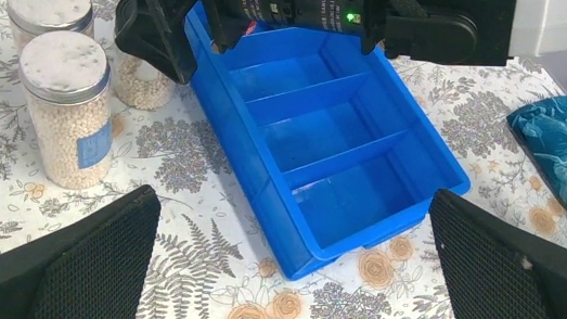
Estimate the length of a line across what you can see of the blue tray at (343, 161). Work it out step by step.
Physical span ≈ 20.6 cm
Edge pixels: (226, 154), (394, 72)
Apparent span = √((394 − 226)² + (154 − 72)²) = 187 px
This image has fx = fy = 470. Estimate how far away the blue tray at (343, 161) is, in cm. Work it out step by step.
Depth = focal length × physical span ÷ apparent span = 470 × 20.6 ÷ 187 = 51.8 cm
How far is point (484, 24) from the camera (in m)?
0.276
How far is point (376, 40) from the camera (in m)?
0.316
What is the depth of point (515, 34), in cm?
27.6
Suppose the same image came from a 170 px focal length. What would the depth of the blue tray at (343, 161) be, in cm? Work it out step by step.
Depth = focal length × physical span ÷ apparent span = 170 × 20.6 ÷ 187 = 18.7 cm
